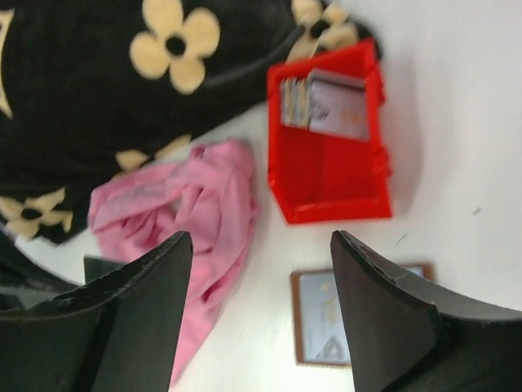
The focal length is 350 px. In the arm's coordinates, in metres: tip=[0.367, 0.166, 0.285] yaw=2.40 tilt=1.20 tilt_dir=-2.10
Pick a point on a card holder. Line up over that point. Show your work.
Card holder: at (316, 314)
Going straight down, the gripper lands at: (380, 269)
Error right in the picture ≈ -0.073 m
Error up in the picture ≈ -0.048 m
Picture right, in the arm's axes = (cos(yaw), sin(yaw)) = (cos(2.40), sin(2.40)) = (-0.737, 0.675)
Picture up, in the arm's axes = (-sin(yaw), cos(yaw)) = (-0.675, -0.737)
Move = error right * picture right + error up * picture up = -0.073 * (-0.737, 0.675) + (-0.048) * (-0.675, -0.737) = (0.086, -0.014) m
Target = tip + move = (0.367, 0.166) + (0.086, -0.014) = (0.453, 0.152) m
Distance to move = sqrt(0.086^2 + (-0.014)^2) = 0.087 m
Lined up before the move (within 0.02 m)? 0.087 >= 0.02, so no
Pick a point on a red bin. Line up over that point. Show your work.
Red bin: at (327, 176)
Going straight down, the gripper lands at: (380, 269)
Error right in the picture ≈ -0.052 m
Error up in the picture ≈ 0.112 m
Picture right, in the arm's axes = (cos(yaw), sin(yaw)) = (cos(2.40), sin(2.40)) = (-0.737, 0.675)
Picture up, in the arm's axes = (-sin(yaw), cos(yaw)) = (-0.675, -0.737)
Move = error right * picture right + error up * picture up = -0.052 * (-0.737, 0.675) + 0.112 * (-0.675, -0.737) = (-0.037, -0.118) m
Target = tip + move = (0.367, 0.166) + (-0.037, -0.118) = (0.330, 0.048) m
Distance to move = sqrt((-0.037)^2 + (-0.118)^2) = 0.124 m
Lined up before the move (within 0.02 m)? 0.124 >= 0.02, so no
